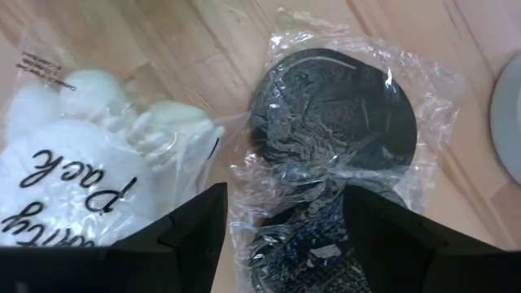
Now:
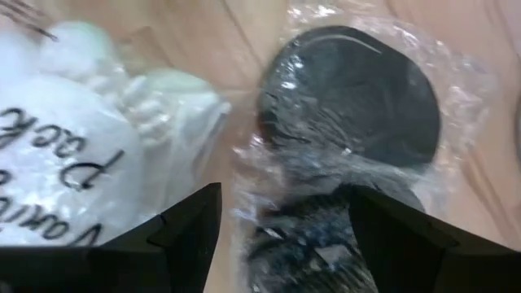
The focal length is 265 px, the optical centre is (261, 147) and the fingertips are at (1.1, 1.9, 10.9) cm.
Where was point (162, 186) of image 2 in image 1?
[170, 204]
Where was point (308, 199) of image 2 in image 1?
[301, 206]
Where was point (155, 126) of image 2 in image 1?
[160, 154]
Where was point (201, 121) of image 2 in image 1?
[199, 146]
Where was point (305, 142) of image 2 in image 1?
[294, 155]
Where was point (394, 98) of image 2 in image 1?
[371, 109]
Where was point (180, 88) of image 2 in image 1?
[179, 119]
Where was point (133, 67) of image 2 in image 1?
[138, 104]
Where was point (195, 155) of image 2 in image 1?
[196, 175]
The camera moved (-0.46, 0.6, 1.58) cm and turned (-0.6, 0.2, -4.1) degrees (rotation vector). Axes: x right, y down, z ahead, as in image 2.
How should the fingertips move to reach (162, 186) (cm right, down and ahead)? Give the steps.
Same point in image 1: (170, 204)
Lens distortion: small
Corrected for the turn = (170, 204) rotated by (0.6, -0.2, 4.1) degrees = (165, 195)
Disparity in y = 195 - 186 = 9 px, too small to triangulate
Depth by eye: about 9.4 cm
Right of the camera = (x - centre x) * depth / focal length = (162 - 261) * 9.4 / 265 = -3.5 cm
Down from the camera = (y - centre y) * depth / focal length = (186 - 147) * 9.4 / 265 = 1.4 cm
From the fingertips = (right, down, depth) - fingertips = (-3.5, 1.4, 9.4) - (1.1, 1.9, 10.9) = (-4.6, -0.5, -1.5) cm
Between the fingers? maybe
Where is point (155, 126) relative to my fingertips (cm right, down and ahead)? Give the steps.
Same point in image 1: (160, 154)
Lens distortion: small
Corrected for the turn = (160, 154) rotated by (0.6, -0.2, 4.1) degrees = (159, 144)
Disparity in y = 144 - 126 = 18 px
Pixels from centre = 144 - 147 = -3 px
Depth = (focal length * move down - pixels from centre * move ahead) / disparity = (265 * 0.6 - (-3) * 1.58) / 18 = (159 - (-4.74)) / 18 = 163.74 / 18 = 9.1 cm
Right of the camera = (x - centre x) * depth / focal length = (155 - 261) * 9.1 / 265 = -3.6 cm
Down from the camera = (y - centre y) * depth / focal length = (126 - 147) * 9.1 / 265 = -0.7 cm
From the fingertips = (right, down, depth) - fingertips = (-3.6, -0.7, 9.1) - (1.1, 1.9, 10.9) = (-4.7, -2.6, -1.8) cm
Between the fingers? no
